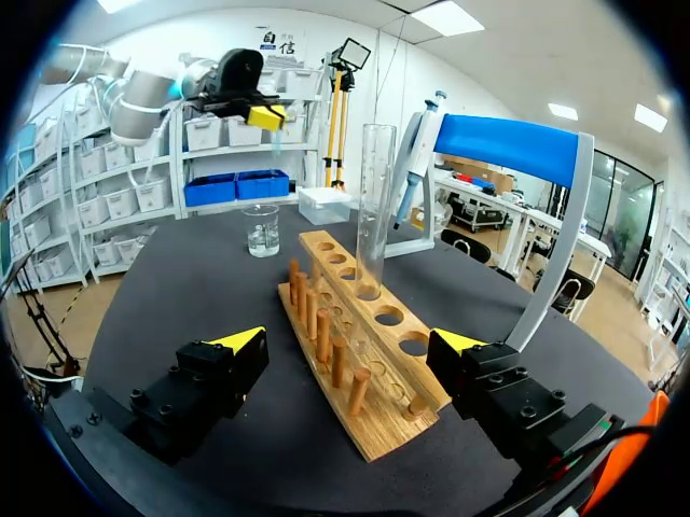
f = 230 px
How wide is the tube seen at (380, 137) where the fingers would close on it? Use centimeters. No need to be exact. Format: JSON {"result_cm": 2}
